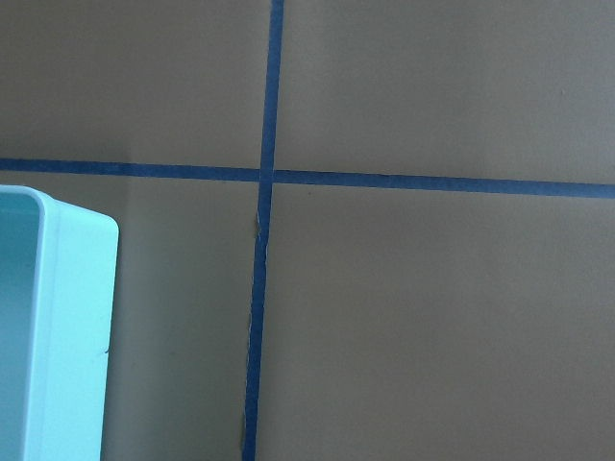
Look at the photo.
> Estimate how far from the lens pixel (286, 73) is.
about 13.8 inches
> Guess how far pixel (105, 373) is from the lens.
about 13.4 inches
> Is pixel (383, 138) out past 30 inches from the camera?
no
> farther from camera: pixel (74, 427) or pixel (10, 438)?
pixel (10, 438)
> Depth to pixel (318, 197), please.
about 13.6 inches
